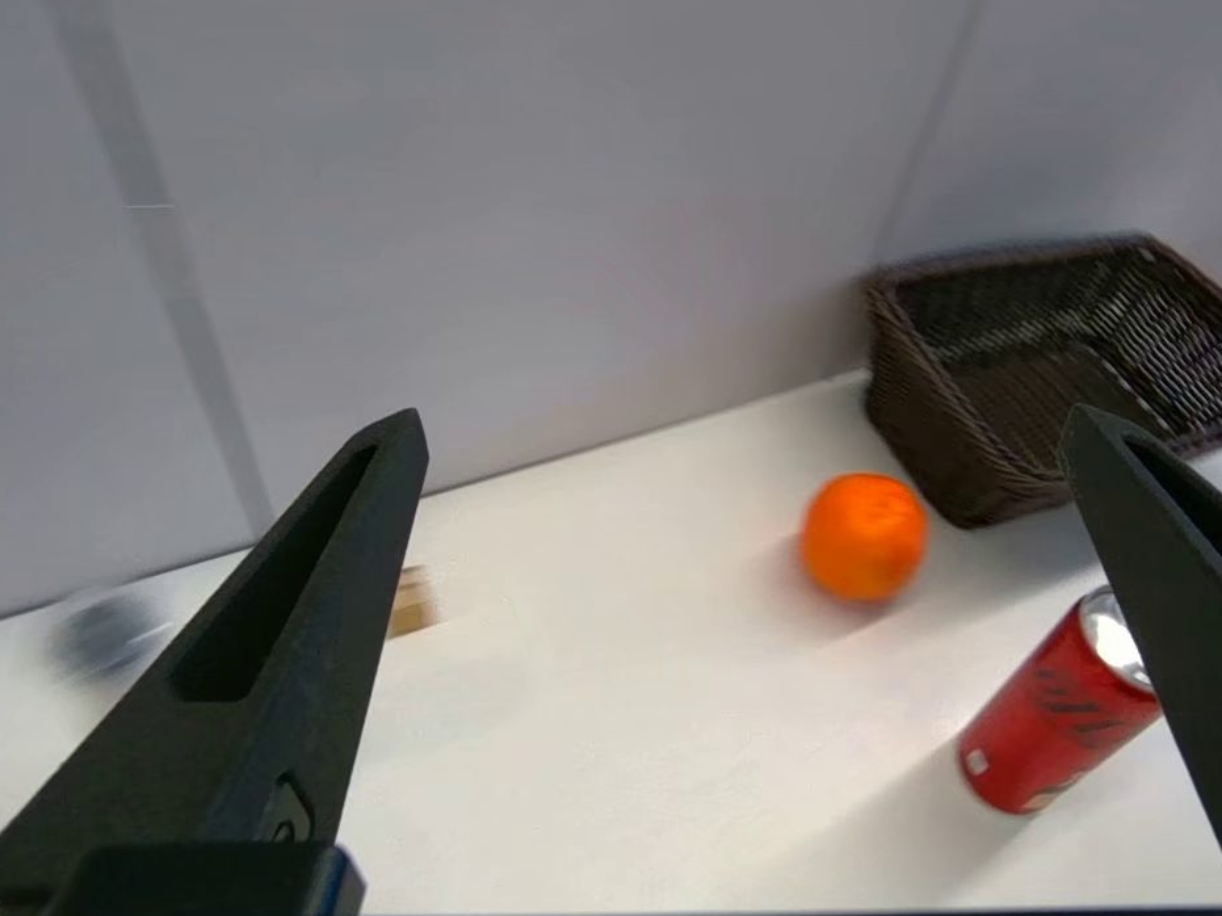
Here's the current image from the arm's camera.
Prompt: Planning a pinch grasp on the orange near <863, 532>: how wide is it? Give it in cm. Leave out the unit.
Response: 7.3

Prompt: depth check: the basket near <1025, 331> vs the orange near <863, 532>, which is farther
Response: basket

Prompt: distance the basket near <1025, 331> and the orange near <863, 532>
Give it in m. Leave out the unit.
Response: 0.309

